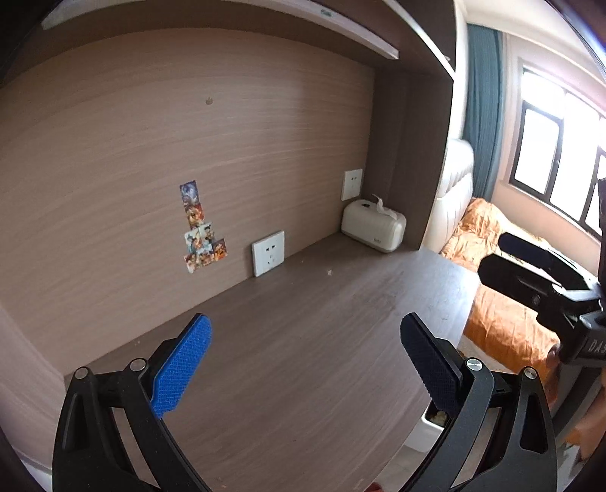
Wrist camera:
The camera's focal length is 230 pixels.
camera range to the surface at (239, 108):
314 mm
the surface at (239, 130) depth:
336 mm
depth order the surface at (431, 349) vs the surface at (331, 245) - farther:
the surface at (331, 245)
larger camera distance the surface at (461, 146) or the surface at (415, 380):
the surface at (461, 146)
the surface at (235, 296) range from camera:
459 mm
measured distance the surface at (461, 146) to the surface at (235, 296):
1701 mm
3D dist the surface at (415, 380) to the surface at (239, 108):
528 mm
distance between the surface at (239, 130) and the surface at (431, 349):
386 mm
